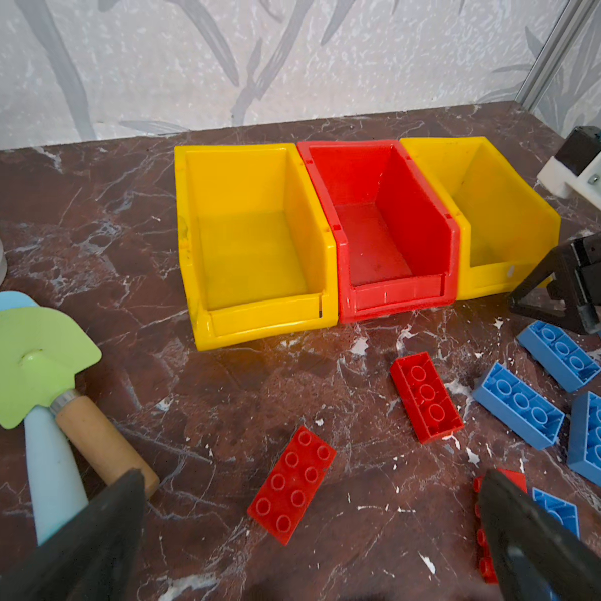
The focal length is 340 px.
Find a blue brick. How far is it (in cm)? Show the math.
Position in the image: (529, 414)
Edge pixels: (506, 425), (533, 390)
Size in pixels = √((533 - 506)² + (425 - 390)²) = 44 px
Real size ≈ 3.9 cm
Depth = focal length · real size / size in pixels = 340 · 3.9 / 44 = 30.1 cm
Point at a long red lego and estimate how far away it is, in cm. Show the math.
Position in the image: (285, 495)
Edge pixels: (271, 471), (312, 497)
Size in pixels = √((312 - 271)² + (497 - 471)²) = 49 px
Real size ≈ 3.2 cm
Depth = focal length · real size / size in pixels = 340 · 3.2 / 49 = 22.2 cm
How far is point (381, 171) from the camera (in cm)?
39.6
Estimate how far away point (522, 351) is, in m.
0.341
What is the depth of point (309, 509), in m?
0.239
